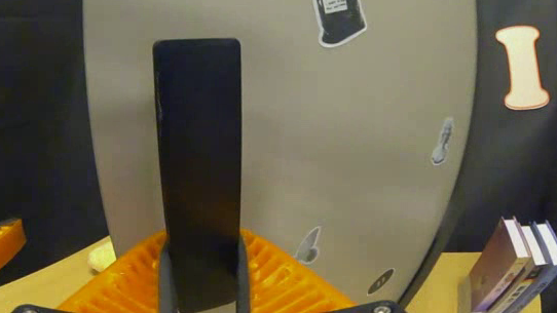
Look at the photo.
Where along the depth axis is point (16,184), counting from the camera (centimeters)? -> It's about 73.8 centimeters away.
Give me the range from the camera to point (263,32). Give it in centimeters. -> About 13.5 centimeters from the camera.
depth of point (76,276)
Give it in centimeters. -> About 54.0 centimeters from the camera.
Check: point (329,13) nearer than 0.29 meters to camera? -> yes
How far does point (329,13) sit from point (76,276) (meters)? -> It's about 0.679 meters.
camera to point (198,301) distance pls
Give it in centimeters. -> I'd say 13.7 centimeters.
